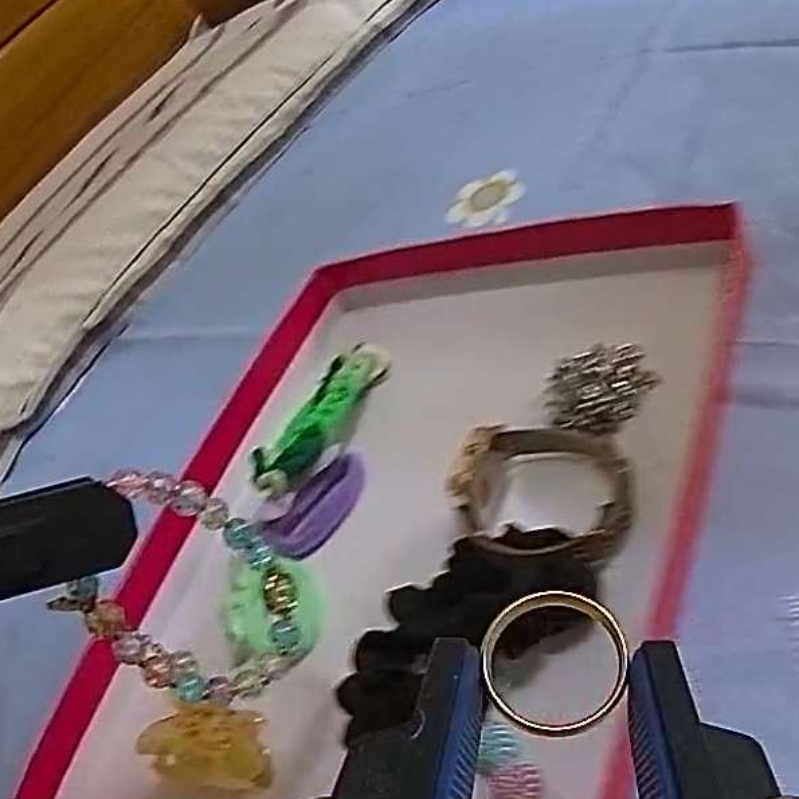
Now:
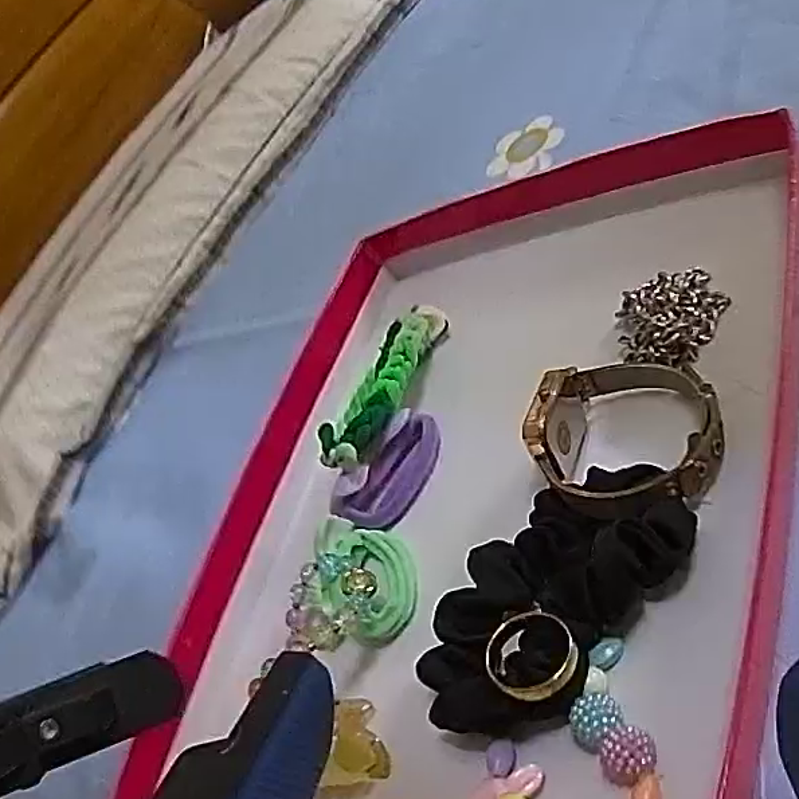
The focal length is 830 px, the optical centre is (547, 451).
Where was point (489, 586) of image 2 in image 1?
[404, 626]
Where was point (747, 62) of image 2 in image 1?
[707, 146]
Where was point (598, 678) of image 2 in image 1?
[497, 714]
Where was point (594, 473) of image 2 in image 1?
[509, 529]
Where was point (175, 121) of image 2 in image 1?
[151, 112]
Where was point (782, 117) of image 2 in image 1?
[730, 210]
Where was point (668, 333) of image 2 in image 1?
[595, 404]
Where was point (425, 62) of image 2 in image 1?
[401, 94]
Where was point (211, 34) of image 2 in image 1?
[199, 27]
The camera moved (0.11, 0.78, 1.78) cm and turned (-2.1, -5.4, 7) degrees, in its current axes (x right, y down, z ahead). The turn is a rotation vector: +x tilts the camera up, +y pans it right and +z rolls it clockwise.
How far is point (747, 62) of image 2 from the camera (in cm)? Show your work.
In image 1: (707, 146)
Lens distortion: too large to triangulate
Depth ≈ 33.8 cm
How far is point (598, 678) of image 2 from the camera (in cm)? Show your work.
In image 1: (497, 714)
Lens distortion: too large to triangulate
Depth ≈ 20.3 cm
